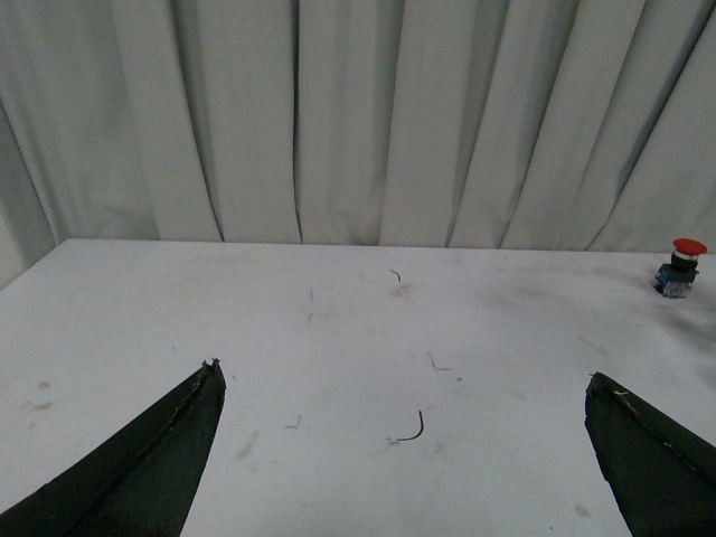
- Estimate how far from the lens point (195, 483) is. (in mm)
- about 88 millimeters
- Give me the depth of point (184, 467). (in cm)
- about 8.3 centimeters
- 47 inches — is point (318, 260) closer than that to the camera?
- yes
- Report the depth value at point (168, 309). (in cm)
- about 54.3 centimeters
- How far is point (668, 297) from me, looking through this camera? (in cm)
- about 60.8 centimeters
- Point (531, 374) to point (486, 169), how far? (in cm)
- about 28.9 centimeters
